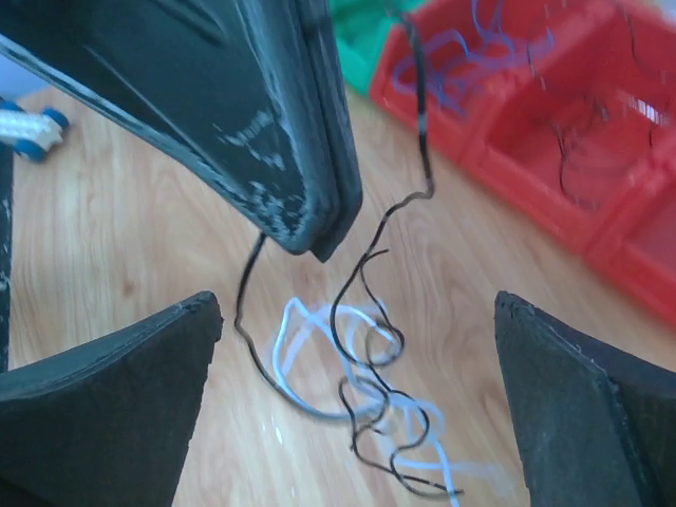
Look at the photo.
<question>What's the distance to the spot at pixel 539,425 from the camera position in centimeters? Answer in JSON.</question>
<answer>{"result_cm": 10.5}</answer>
<question>At what distance from the camera does the spot at pixel 59,225 appear in centimeters? Answer in JSON.</question>
<answer>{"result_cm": 48.0}</answer>
<question>If you measured from the camera, would the spot at pixel 52,410 or the spot at pixel 501,481 be closer? Answer in JSON.</question>
<answer>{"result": "spot at pixel 52,410"}</answer>
<question>What's the camera depth reading for the spot at pixel 93,221 in centimeters? Answer in JSON.</question>
<answer>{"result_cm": 47.3}</answer>
<question>The spot at pixel 517,306 or the spot at pixel 639,219: which one is nearer the camera? Answer in JSON.</question>
<answer>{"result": "spot at pixel 517,306"}</answer>
<question>Find the real distance, not the image one, between the spot at pixel 639,219 and the spot at pixel 539,425. Give it in centimeters. Answer in JSON.</question>
<answer>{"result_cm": 24.8}</answer>
<question>Estimate the real-world distance between the spot at pixel 517,306 and the spot at pixel 501,481. Give it in centimeters. Answer in JSON.</question>
<answer>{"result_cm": 21.3}</answer>
